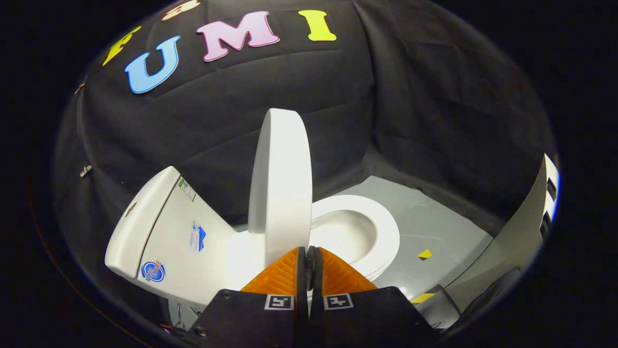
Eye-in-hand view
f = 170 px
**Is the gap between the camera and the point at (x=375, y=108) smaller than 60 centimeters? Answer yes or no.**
No

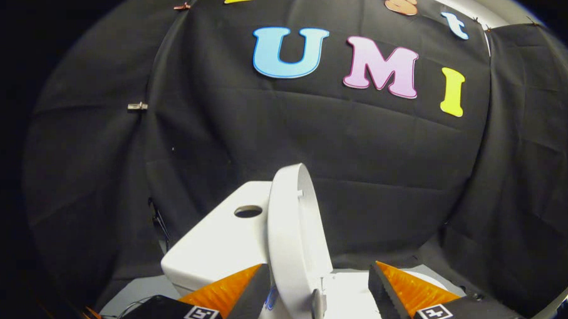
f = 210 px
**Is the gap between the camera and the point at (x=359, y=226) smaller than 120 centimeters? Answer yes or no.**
Yes

